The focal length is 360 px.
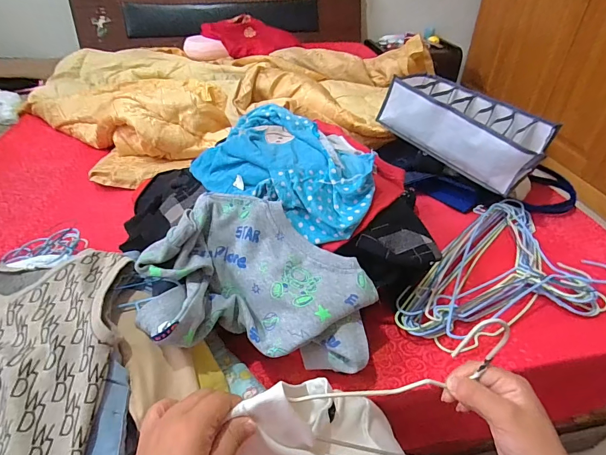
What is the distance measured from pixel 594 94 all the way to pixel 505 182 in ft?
4.32

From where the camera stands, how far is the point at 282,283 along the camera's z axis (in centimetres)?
48.1

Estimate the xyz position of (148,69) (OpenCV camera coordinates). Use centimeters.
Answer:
(-67.8, -69.5, 157.5)

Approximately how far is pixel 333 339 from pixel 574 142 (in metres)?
1.90

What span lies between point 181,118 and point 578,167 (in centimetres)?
183.5

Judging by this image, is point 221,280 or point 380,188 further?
point 380,188

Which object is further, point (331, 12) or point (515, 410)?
point (331, 12)

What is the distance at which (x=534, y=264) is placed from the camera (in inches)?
24.87

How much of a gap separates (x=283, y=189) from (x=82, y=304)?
295 millimetres

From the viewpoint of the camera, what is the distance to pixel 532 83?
192.8cm

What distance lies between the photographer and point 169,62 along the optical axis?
1.60m

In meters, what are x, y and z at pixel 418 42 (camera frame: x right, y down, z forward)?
(0.517, -0.831, 1.611)

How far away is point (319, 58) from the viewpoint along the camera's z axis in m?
1.48

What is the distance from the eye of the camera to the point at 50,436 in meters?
0.34

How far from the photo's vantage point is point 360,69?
4.864ft

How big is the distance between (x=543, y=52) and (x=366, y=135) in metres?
1.51

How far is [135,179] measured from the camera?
920 mm

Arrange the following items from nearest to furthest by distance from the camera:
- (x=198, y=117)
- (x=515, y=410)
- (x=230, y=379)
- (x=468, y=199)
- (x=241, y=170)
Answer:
(x=515, y=410), (x=230, y=379), (x=241, y=170), (x=468, y=199), (x=198, y=117)

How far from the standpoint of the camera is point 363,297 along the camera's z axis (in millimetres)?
489

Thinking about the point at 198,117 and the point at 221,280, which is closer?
the point at 221,280

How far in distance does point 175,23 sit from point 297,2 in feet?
2.36

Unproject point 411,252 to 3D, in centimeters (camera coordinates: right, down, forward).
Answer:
(16.0, 3.7, 52.9)

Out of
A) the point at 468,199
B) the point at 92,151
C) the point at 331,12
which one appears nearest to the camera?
the point at 468,199
